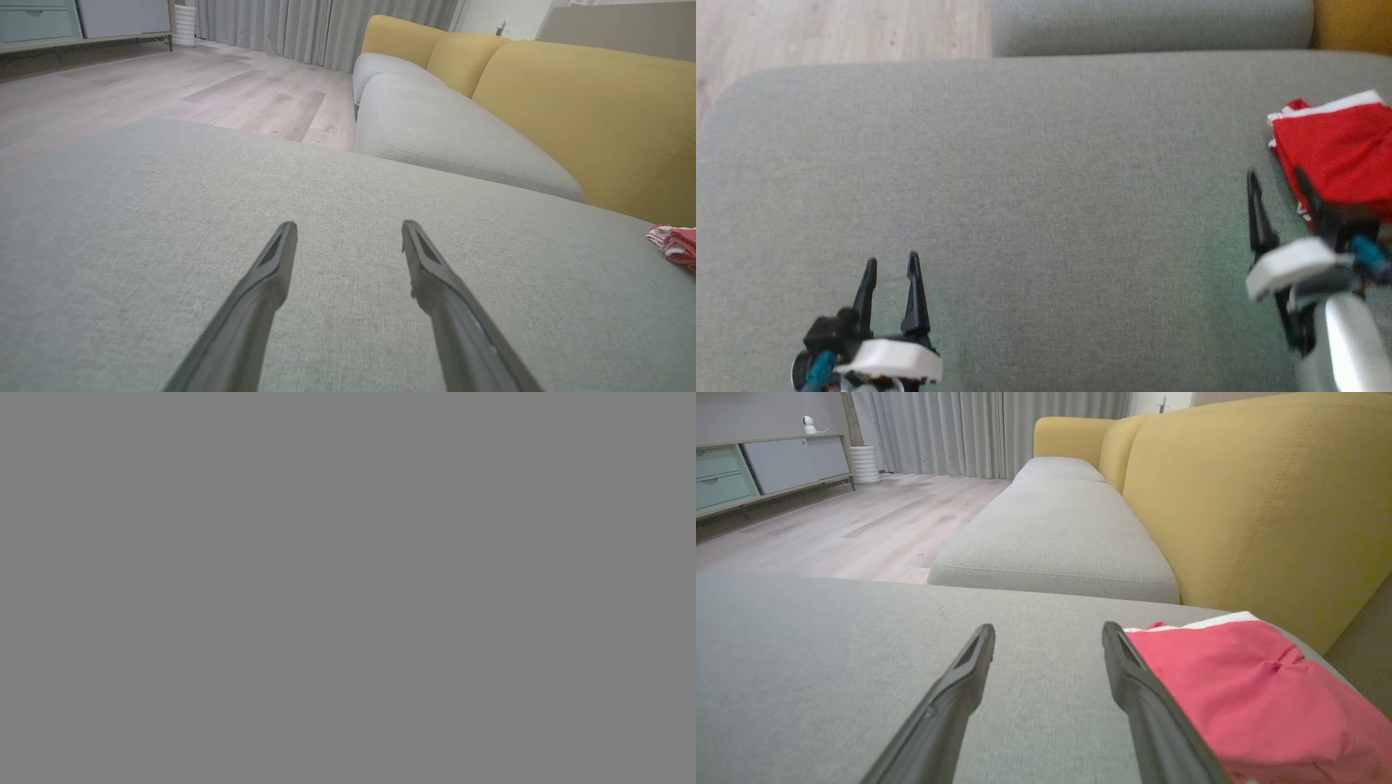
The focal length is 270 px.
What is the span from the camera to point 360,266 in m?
0.215

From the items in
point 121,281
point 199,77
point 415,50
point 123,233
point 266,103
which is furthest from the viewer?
point 415,50

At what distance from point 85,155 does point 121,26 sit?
2280 millimetres

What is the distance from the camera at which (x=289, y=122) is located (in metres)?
1.507

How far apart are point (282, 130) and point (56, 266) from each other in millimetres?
1310

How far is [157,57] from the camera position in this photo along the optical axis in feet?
6.844

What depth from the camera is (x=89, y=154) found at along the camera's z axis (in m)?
0.288

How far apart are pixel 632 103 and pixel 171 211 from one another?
990 millimetres

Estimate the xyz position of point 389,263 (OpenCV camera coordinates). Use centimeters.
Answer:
(3.5, 4.7, 22.4)

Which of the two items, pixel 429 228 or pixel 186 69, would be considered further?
pixel 186 69

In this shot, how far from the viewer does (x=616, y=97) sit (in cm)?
67.2

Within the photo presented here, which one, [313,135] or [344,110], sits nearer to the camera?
[313,135]

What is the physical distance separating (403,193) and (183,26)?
10.621 feet

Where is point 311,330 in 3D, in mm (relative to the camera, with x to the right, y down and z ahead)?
(-23, 79, 169)

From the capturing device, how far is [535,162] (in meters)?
0.661

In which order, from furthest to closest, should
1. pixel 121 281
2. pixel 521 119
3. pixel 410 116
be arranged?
pixel 521 119
pixel 410 116
pixel 121 281

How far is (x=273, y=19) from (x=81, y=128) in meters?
2.863

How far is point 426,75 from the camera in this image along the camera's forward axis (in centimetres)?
166.4

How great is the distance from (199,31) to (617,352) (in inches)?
168.54

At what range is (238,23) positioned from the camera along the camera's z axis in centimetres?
313.9

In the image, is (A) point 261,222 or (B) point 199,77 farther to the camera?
(B) point 199,77

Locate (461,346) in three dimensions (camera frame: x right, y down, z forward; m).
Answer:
(0.027, 0.033, 0.062)

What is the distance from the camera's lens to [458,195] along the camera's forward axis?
1.161 ft
